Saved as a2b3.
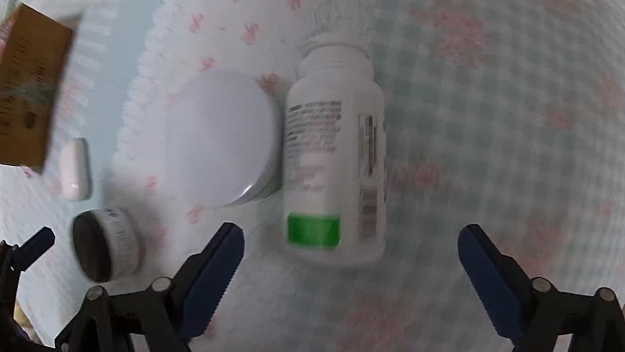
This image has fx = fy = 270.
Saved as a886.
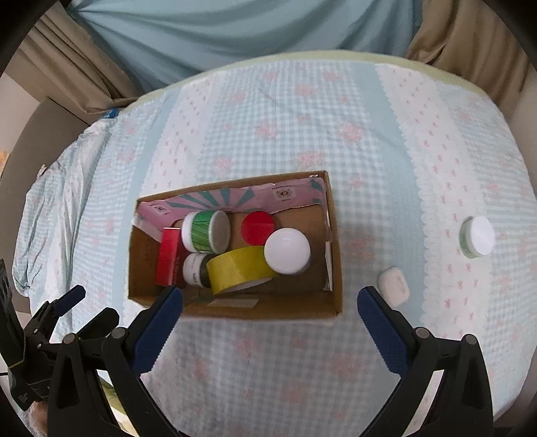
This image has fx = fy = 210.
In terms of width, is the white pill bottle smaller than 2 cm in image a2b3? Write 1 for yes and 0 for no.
0
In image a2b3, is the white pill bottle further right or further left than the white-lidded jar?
right
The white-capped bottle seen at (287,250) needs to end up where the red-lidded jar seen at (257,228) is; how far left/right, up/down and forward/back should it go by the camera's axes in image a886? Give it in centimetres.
3.5 cm left; 2.2 cm up; 10.0 cm forward
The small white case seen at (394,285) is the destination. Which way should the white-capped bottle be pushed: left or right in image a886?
right
